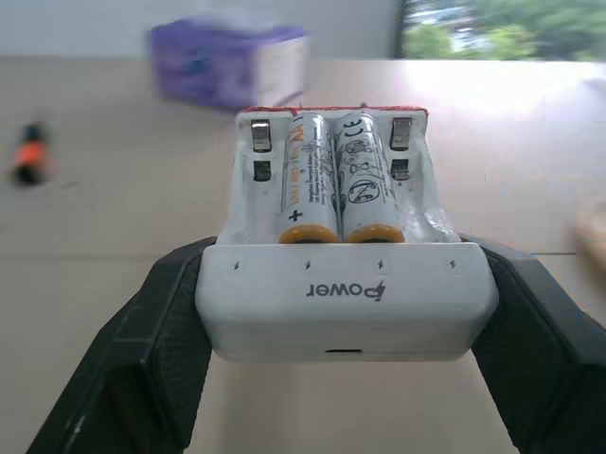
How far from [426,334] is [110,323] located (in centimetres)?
5.7

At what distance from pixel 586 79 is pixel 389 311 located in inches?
23.45

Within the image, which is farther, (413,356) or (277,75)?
(277,75)

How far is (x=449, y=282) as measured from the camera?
0.230ft

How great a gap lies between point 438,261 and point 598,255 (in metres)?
0.178

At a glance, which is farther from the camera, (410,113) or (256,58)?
(256,58)

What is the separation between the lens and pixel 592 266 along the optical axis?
0.192 meters

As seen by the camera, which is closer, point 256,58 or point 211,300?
point 211,300

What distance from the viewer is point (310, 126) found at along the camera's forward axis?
103mm

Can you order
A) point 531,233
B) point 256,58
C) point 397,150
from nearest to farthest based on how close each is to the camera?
point 397,150, point 531,233, point 256,58

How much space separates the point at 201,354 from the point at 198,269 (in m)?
0.017

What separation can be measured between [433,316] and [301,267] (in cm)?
2.6

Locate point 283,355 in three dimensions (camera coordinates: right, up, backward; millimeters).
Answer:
(-4, -27, -79)

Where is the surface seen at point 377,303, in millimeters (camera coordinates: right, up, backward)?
(14, -14, -68)

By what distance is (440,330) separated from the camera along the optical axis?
71mm

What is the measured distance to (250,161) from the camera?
10.8 cm

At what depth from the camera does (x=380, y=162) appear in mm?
92

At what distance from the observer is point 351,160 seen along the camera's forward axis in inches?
3.67

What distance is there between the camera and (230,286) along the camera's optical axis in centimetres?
7.1

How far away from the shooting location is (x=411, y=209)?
0.330ft

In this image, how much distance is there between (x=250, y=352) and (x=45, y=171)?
0.917 ft

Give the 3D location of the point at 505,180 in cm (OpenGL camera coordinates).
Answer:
(15.2, 3.6, -27.8)

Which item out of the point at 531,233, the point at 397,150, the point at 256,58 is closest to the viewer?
the point at 397,150
